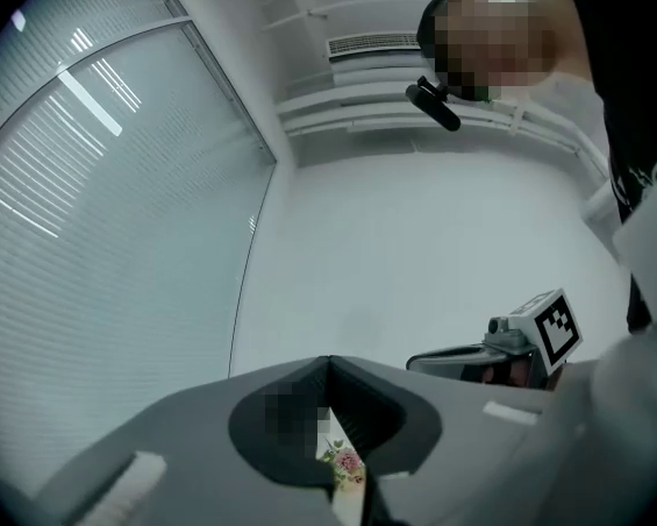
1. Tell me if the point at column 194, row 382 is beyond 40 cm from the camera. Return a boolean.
True
